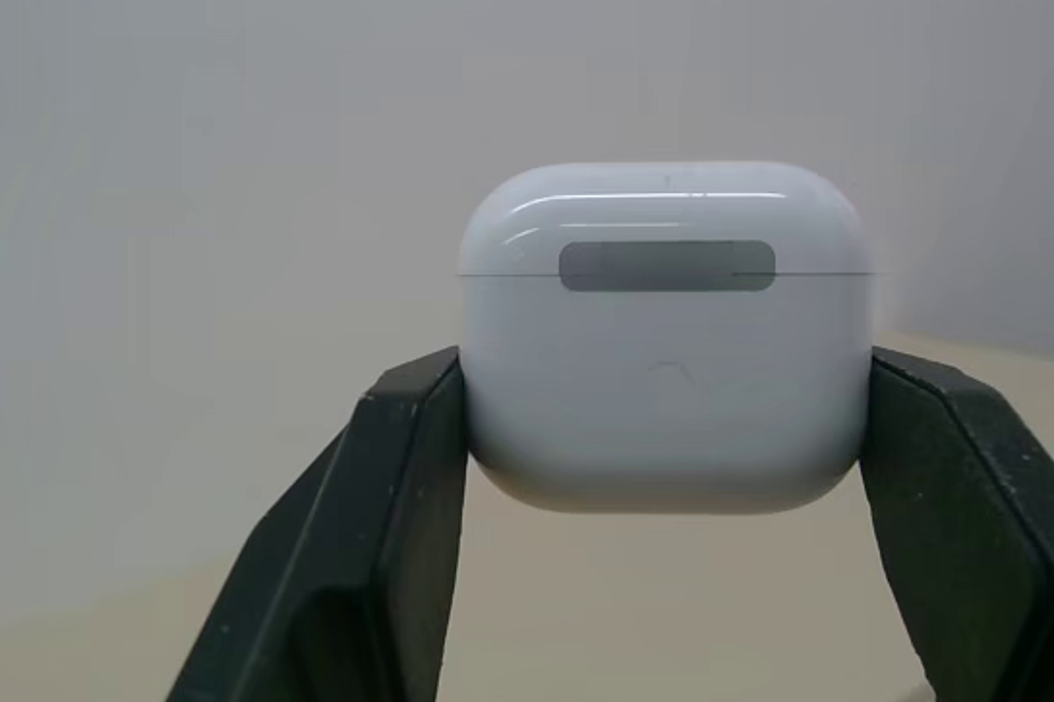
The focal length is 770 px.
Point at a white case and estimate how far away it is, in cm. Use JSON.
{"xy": [666, 335], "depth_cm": 8.7}
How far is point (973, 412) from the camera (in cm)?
7.3
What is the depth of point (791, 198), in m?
0.085
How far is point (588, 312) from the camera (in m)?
0.087
